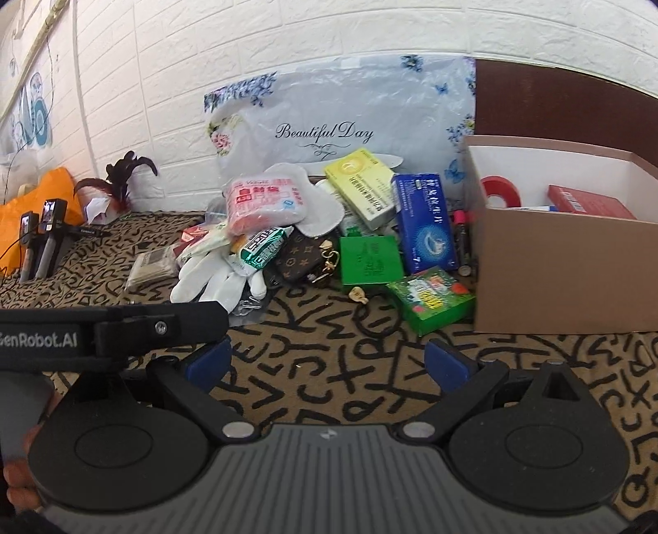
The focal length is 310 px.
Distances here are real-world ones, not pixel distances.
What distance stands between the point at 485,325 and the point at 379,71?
36.7 centimetres

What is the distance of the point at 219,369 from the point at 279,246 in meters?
0.235

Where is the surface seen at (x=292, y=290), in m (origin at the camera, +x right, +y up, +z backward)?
(-0.041, -0.023, -0.326)

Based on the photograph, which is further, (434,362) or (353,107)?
(353,107)

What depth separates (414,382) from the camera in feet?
0.678

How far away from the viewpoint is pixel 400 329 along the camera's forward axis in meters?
0.256

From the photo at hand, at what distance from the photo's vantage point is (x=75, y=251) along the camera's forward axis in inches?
20.87

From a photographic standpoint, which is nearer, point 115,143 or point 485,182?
point 485,182

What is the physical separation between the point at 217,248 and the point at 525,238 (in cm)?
31.1

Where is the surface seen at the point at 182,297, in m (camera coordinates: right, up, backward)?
(-0.151, -0.029, -0.288)

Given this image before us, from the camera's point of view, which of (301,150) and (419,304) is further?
(301,150)

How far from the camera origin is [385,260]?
0.305 m

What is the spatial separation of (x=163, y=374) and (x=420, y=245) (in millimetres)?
272

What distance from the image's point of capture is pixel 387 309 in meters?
0.281

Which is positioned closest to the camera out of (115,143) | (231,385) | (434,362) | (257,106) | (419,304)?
(434,362)

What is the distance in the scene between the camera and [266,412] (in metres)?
0.200

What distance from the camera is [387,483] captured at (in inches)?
1.64

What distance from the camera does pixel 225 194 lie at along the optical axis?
1.262 feet

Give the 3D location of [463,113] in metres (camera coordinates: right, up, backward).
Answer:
(0.187, 0.219, -0.364)

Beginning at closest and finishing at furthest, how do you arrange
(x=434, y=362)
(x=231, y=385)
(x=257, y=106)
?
(x=434, y=362)
(x=231, y=385)
(x=257, y=106)

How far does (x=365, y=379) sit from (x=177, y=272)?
29.8 cm

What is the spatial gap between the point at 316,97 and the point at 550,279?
41.3 centimetres

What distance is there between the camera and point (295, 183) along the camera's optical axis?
39.1cm
